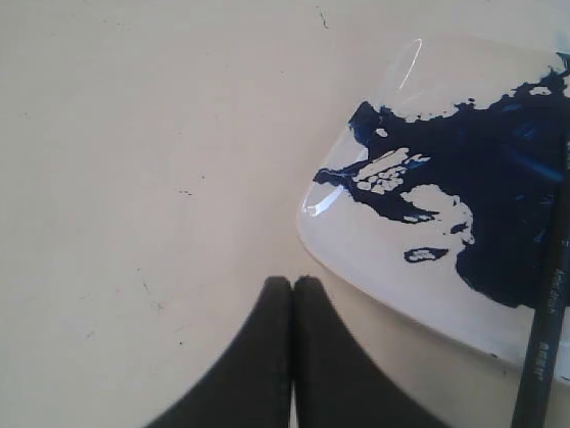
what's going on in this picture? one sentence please a dark gripper points at a pale, speckled surface where a white dish smeared with dark blue stuff sits on the right, with a slim black stick lying across it.
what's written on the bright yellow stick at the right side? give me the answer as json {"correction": "the stick on the right is black, not yellow", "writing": "small light-coloured characters, too blurry to read for sure"}
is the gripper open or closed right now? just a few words it looks closed
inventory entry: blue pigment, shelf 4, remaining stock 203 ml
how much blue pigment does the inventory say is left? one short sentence the inventory says 203 ml is left.
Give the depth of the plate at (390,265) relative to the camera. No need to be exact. ~27 centimetres.
